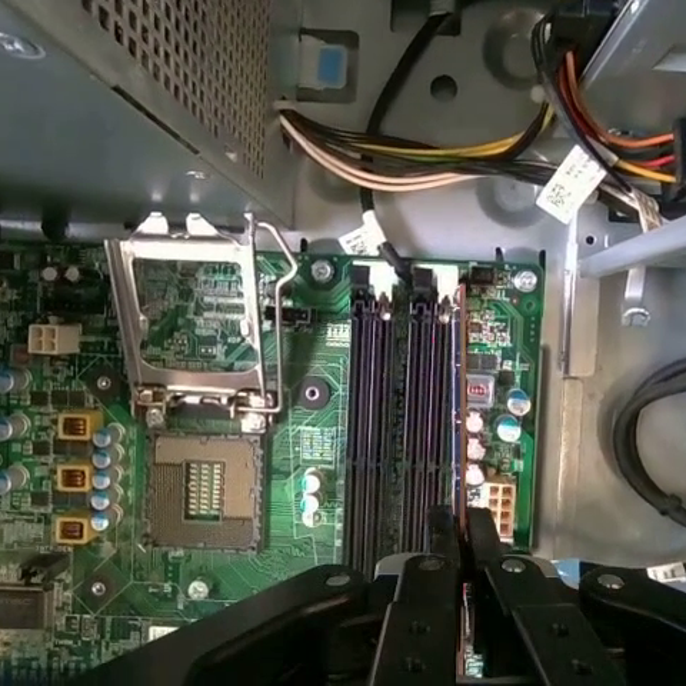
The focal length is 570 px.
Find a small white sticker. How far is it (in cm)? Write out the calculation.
Location: (578, 177)
Edge pixels: (555, 173), (586, 196)
Span in the image = sqrt((586 - 555)^2 + (196 - 173)^2) = 39 px
Actual span ≈ 1.2 cm
Distance from the camera = focal length * actual span / span in the image = 570 * 1.2 / 39 = 17.5 cm
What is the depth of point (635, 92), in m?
0.161
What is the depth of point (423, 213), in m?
0.209
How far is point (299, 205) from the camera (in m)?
0.208
